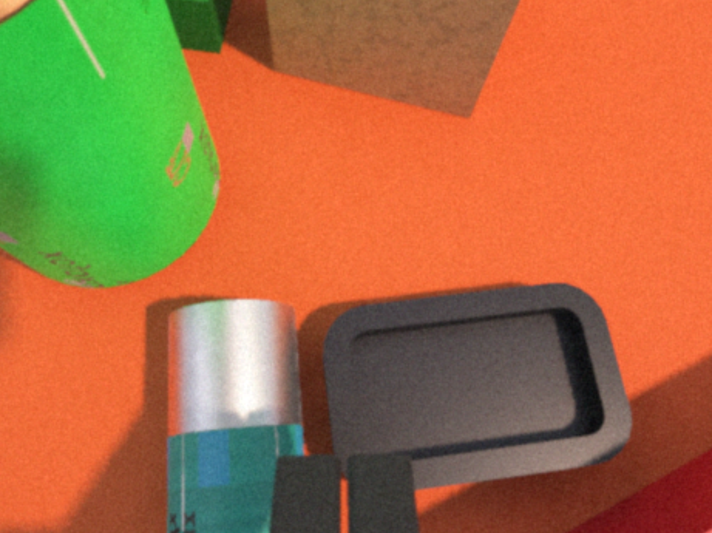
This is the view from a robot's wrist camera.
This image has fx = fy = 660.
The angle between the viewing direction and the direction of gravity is 16 degrees.
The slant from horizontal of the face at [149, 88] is 90 degrees.
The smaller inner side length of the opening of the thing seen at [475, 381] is 1.3 inches.
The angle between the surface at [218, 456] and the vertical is 82 degrees.
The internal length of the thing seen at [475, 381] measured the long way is 2.5 inches.
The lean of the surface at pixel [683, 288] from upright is 90 degrees.
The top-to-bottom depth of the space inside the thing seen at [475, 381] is 0.4 inches.
